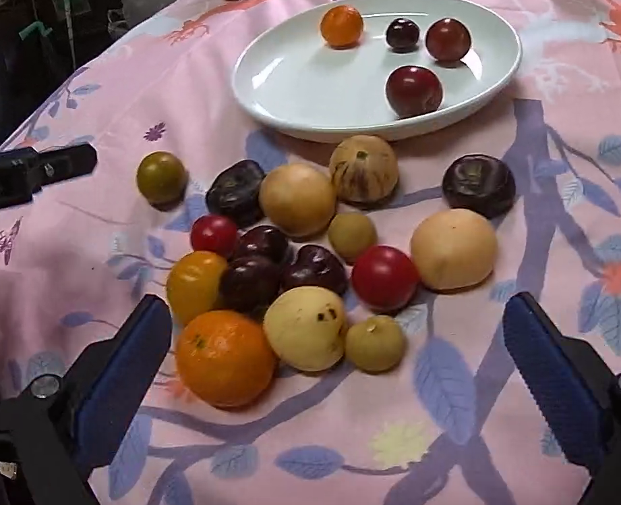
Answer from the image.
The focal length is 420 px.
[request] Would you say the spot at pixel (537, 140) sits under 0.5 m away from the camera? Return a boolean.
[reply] True
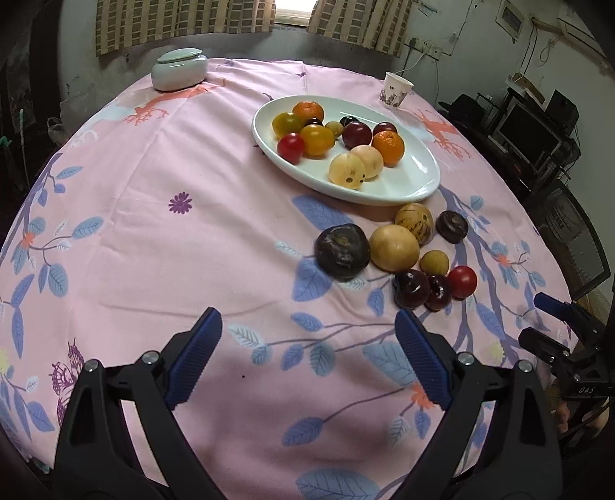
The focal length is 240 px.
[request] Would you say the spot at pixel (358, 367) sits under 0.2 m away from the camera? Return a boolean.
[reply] True
